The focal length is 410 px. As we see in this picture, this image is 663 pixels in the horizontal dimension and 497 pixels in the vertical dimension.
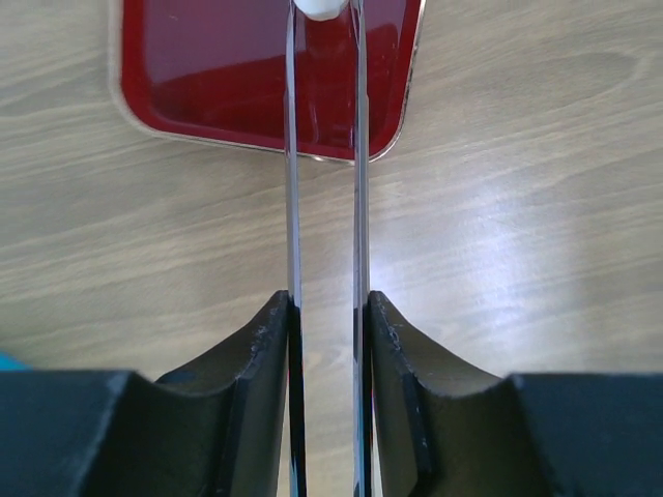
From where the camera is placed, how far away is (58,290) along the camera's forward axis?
280 millimetres

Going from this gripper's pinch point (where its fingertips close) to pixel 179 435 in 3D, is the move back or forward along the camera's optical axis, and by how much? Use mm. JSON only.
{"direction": "back", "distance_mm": 102}

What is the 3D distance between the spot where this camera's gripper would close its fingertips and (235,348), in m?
0.062

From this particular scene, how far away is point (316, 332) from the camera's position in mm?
285

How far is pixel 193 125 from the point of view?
0.247m

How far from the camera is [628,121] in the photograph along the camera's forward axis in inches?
9.76

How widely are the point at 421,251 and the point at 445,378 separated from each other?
0.667ft

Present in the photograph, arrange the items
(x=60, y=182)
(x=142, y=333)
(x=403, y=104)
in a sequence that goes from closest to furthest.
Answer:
(x=403, y=104)
(x=60, y=182)
(x=142, y=333)

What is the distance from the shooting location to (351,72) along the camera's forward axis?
0.240 m

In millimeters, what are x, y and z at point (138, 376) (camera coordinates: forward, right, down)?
(38, -19, 12)

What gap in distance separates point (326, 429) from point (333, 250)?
0.457 ft

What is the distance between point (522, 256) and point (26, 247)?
0.336 meters

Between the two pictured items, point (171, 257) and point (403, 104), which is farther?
point (171, 257)

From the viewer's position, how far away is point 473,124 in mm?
250

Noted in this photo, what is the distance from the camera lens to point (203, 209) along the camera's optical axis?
26.5 cm

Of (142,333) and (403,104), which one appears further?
(142,333)

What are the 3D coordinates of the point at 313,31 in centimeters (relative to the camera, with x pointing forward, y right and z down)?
(23.5, -1.3, -12.9)

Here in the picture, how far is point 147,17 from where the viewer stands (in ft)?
0.771

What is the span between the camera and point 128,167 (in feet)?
0.850

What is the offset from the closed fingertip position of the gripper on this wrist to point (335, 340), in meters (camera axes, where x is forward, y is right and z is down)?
(0.137, 0.002, 0.045)

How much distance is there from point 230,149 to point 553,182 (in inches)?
8.16

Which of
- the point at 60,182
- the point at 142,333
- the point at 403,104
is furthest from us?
the point at 142,333

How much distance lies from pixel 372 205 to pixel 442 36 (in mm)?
108

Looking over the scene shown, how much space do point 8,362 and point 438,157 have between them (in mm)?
334

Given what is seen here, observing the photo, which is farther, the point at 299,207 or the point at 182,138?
the point at 299,207

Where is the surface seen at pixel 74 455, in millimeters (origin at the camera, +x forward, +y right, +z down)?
(30, -20, 15)

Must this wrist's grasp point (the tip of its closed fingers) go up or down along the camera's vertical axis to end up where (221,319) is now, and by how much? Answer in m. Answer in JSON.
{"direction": "down", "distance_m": 0.030}
